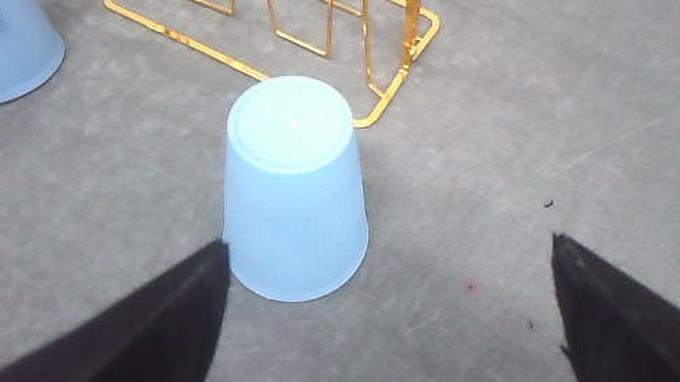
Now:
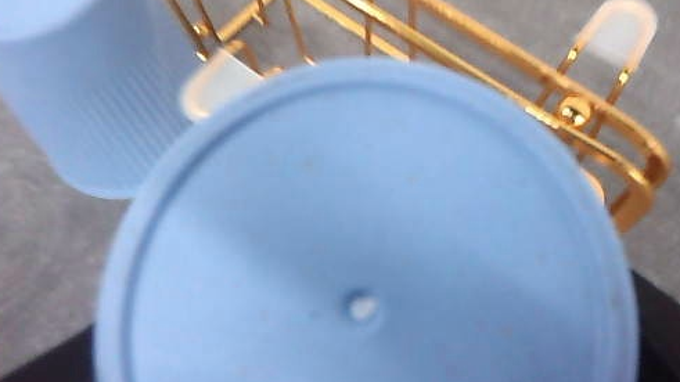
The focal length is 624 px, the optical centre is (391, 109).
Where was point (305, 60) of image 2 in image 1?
out of view
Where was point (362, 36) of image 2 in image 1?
out of view
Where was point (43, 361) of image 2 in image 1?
on the gripper
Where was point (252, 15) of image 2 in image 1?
out of view
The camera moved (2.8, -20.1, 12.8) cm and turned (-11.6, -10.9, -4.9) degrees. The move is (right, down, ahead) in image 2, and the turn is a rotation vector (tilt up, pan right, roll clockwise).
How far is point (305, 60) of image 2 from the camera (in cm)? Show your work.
In image 1: out of view, so can't triangulate
Depth ≈ 35.6 cm
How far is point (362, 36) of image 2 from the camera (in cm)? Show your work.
In image 1: out of view, so can't triangulate
Depth ≈ 36.7 cm
